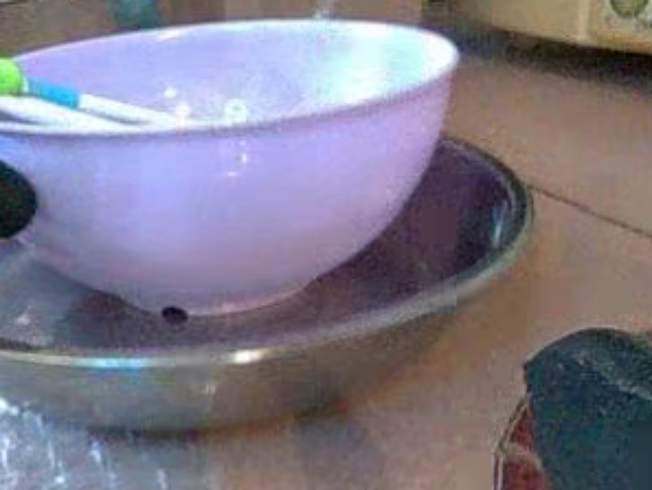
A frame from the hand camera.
### What's the distance to the bowl at (242, 159) from the camera position? Reply in plain English.
The bowl at (242, 159) sits about 19.8cm away.

### Could you estimate how far pixel (394, 348) is from the camera? Reply in plain English.
Maybe 19.9cm.

### I'm wondering how far the bowl at (242, 159) is from pixel (5, 141). Reply in plain English.
I'd say 5.8cm.

### Work out how far pixel (161, 106) is from the camera's viewpoint. Reply in plain English.
Maybe 30.9cm.

### What's farther from the viewpoint: pixel (506, 317) or pixel (5, 141)? Reply in plain English.
Pixel (506, 317) is more distant.

